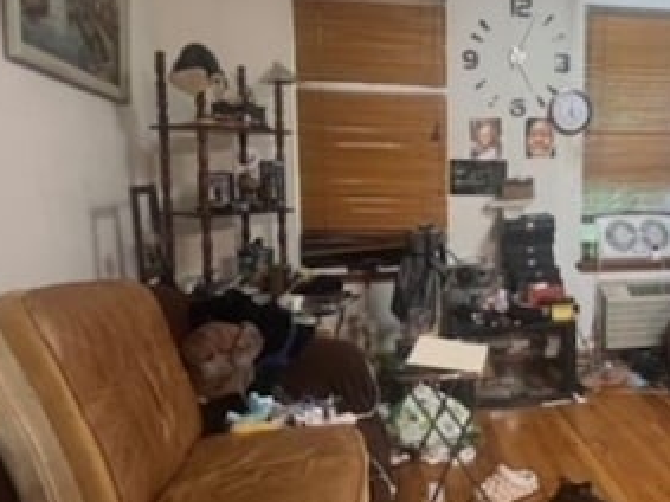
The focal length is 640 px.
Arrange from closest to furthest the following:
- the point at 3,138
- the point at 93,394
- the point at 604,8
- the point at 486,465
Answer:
1. the point at 93,394
2. the point at 3,138
3. the point at 486,465
4. the point at 604,8

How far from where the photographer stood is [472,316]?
3502mm

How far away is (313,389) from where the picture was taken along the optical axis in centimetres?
238

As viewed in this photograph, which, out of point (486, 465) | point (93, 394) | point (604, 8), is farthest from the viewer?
point (604, 8)

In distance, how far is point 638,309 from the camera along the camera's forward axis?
3707 millimetres

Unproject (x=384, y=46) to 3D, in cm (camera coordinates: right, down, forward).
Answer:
(32, -121, 380)

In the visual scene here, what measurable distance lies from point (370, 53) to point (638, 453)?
2630 mm

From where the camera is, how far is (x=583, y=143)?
3828 mm

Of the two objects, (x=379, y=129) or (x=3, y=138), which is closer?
(x=3, y=138)

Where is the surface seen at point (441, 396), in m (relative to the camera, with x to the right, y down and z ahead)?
(0.51, 0.67, 2.95)

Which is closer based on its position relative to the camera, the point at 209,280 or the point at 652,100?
the point at 209,280

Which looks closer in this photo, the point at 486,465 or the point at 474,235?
the point at 486,465

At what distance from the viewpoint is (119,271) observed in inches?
126

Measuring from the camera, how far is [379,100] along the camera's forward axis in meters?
3.84

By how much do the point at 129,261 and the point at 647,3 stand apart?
3315mm

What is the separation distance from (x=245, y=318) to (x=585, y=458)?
1.59 m

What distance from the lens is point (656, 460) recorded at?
2594 mm

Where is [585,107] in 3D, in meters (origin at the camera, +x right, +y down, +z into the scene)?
(1.56, -0.90, 3.74)

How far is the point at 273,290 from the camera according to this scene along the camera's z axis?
318 centimetres

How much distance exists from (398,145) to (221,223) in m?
1.11

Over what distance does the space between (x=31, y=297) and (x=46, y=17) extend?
51.1 inches

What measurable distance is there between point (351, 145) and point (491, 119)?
0.86 metres

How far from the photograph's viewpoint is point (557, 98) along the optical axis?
3.76m
